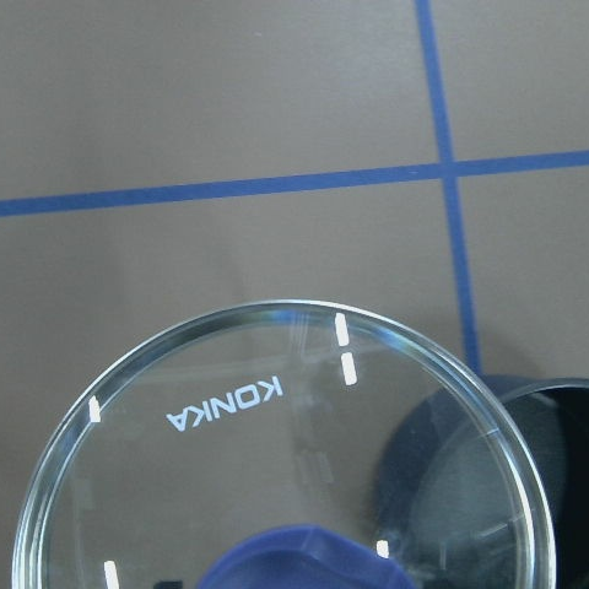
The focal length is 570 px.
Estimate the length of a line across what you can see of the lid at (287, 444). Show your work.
Actual size ≈ 17.0 cm
Endpoints: (49, 444), (523, 444)
Apparent size = 523 − 49 = 474 px
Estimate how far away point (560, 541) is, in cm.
36.7
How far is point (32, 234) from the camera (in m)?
0.354
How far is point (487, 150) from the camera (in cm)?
37.4
